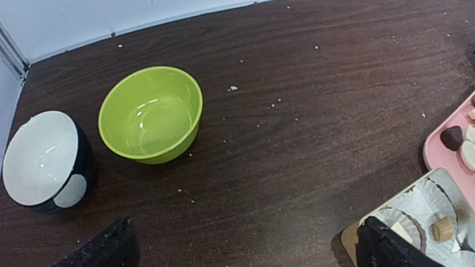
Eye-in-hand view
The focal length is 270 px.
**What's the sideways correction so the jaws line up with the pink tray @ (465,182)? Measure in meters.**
Should be 0.257 m right.

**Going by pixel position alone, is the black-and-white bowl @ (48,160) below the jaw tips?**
No.

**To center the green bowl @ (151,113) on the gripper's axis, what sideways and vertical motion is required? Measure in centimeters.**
To center the green bowl @ (151,113) on the tool axis, the gripper moves 11.3 cm left and 5.5 cm down.

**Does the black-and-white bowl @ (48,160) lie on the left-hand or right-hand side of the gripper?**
From what I can see, left.

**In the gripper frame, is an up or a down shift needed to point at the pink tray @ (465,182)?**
For pointing at the pink tray @ (465,182), the required vertical shift in the gripper frame is down.

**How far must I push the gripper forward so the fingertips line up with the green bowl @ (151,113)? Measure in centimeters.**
Roughly 20.3 cm ahead of the tips.

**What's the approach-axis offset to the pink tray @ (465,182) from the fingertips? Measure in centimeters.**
10.8 cm.

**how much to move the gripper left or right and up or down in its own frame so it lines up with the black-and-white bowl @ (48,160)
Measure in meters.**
It's 0.236 m left and 0.086 m down in the gripper's frame.

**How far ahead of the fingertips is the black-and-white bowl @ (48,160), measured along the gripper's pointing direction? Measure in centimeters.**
13.5 cm ahead.

